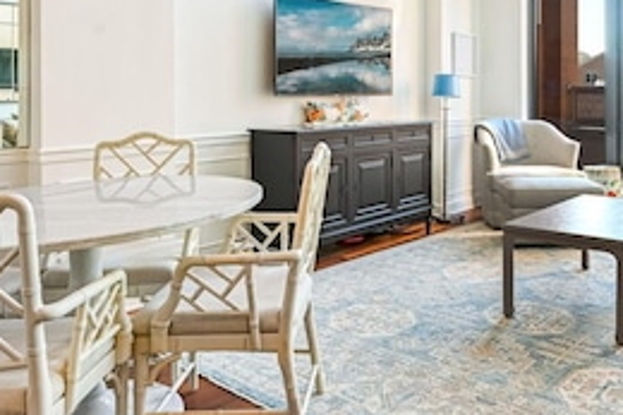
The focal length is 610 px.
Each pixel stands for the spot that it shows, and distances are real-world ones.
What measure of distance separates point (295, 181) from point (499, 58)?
2.92 meters

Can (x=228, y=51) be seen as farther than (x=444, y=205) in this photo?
No

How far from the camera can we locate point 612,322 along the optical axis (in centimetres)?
292

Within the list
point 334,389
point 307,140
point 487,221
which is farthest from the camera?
point 487,221

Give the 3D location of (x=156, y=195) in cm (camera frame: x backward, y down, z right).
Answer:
(-236, -7, -55)

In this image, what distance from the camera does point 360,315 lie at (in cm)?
323

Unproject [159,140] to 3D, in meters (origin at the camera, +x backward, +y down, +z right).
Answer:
(-3.15, -0.36, -0.73)

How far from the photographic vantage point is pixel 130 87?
3.60 m

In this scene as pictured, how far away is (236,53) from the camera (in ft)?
13.7

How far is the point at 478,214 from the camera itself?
5532 millimetres

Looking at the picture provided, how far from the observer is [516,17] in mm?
5497

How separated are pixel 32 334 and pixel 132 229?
0.39 m

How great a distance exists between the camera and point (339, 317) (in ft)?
10.5

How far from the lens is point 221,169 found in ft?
13.8

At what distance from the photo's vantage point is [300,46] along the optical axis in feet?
14.5

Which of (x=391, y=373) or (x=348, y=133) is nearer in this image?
(x=391, y=373)

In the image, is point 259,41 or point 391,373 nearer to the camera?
point 391,373

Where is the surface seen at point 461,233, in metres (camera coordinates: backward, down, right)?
(-4.85, 0.18, 1.22)

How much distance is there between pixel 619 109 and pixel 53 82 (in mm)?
4461

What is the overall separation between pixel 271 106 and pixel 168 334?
9.01ft

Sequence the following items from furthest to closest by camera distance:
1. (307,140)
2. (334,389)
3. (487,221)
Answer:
(487,221) > (307,140) > (334,389)

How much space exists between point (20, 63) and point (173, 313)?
6.59 ft

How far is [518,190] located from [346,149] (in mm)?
1297
